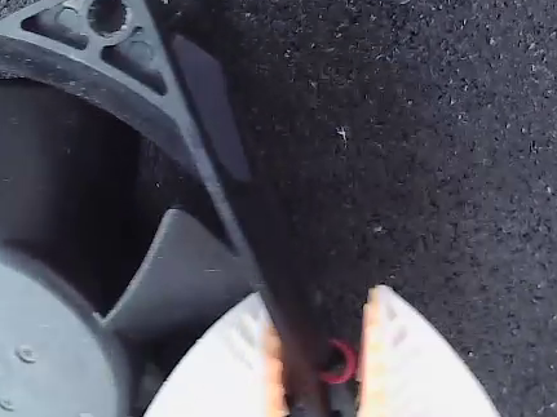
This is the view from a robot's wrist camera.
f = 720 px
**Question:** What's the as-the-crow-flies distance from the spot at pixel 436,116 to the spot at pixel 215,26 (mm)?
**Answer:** 37

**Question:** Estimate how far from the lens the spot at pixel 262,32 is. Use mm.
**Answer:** 106

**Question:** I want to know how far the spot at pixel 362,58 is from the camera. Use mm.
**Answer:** 107

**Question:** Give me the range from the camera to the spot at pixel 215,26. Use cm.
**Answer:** 10.6

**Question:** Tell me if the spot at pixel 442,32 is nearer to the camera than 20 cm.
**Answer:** yes

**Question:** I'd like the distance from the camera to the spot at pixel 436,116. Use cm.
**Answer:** 11.0

